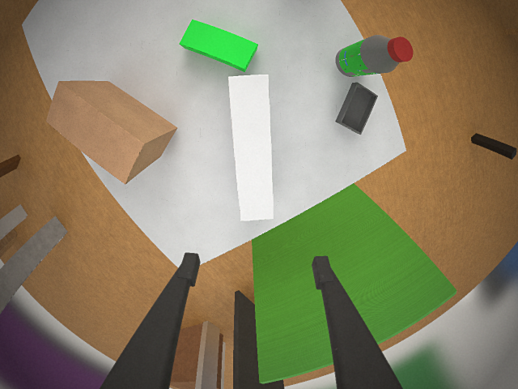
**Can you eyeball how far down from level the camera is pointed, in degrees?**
Approximately 65 deg

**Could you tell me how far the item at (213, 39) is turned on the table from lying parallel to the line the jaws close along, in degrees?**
Approximately 25 deg

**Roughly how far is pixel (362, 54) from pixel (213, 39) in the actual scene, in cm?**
Approximately 20.3 centimeters

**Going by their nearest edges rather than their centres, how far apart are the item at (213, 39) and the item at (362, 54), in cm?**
Approximately 13.0 centimeters

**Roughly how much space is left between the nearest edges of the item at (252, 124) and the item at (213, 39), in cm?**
Approximately 1.2 centimeters

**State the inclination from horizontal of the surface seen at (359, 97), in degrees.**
Approximately 0 deg

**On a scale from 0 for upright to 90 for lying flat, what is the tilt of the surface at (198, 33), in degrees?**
Approximately 90 deg

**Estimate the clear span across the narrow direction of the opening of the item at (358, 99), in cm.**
Approximately 4.1 centimeters

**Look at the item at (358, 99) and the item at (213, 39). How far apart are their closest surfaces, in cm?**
Approximately 16.6 centimeters

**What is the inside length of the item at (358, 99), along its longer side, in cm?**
Approximately 7.2 centimeters

